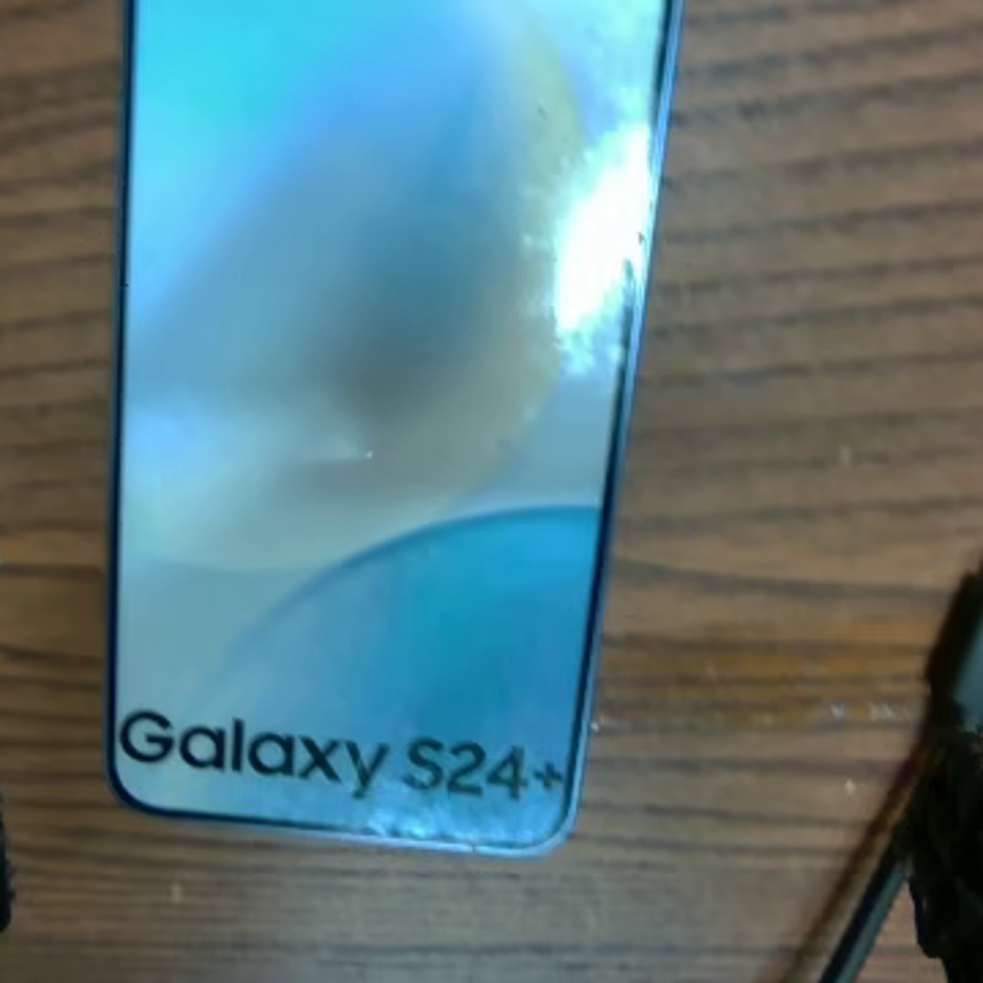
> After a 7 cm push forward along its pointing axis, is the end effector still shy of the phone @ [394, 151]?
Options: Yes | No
No
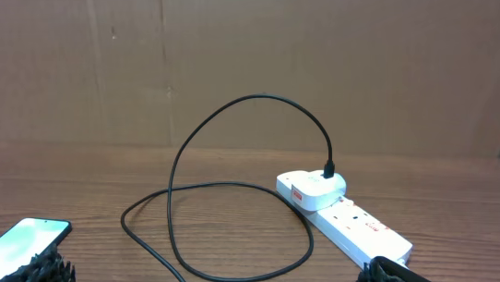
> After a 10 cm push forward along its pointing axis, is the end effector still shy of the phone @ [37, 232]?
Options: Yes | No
Yes
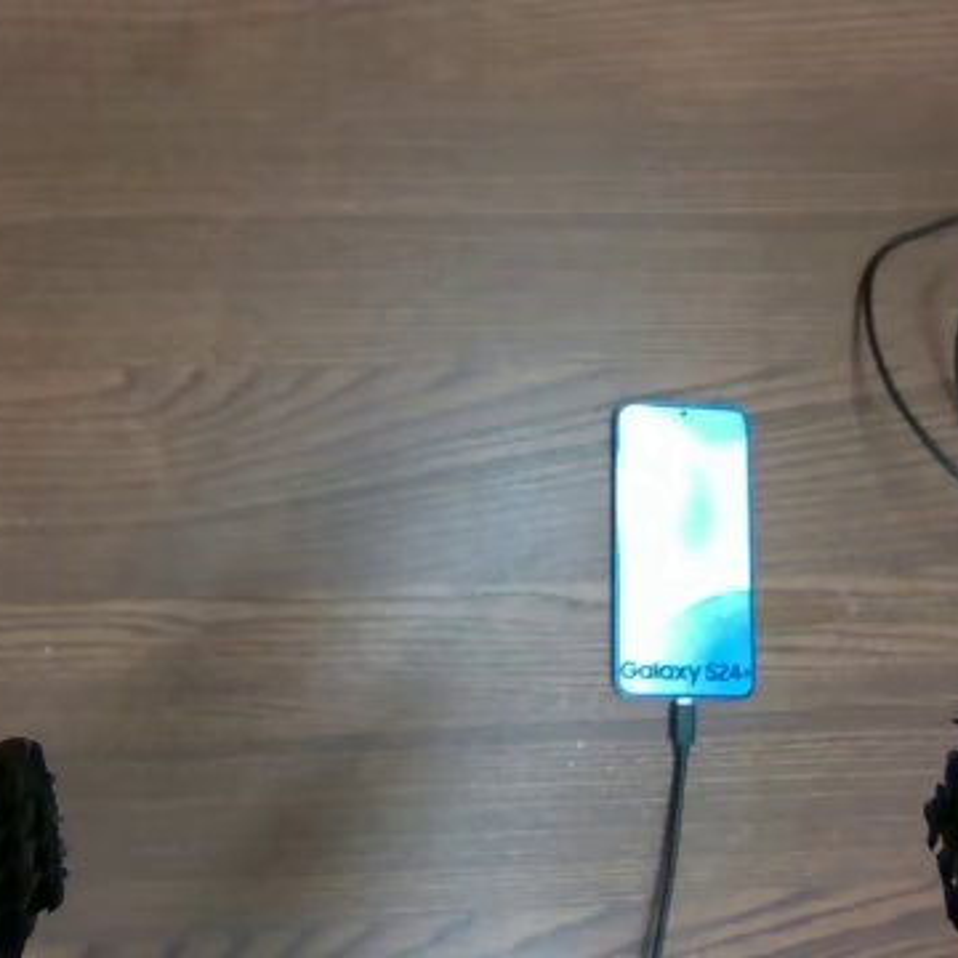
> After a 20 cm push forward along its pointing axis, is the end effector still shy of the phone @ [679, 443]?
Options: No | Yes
Yes
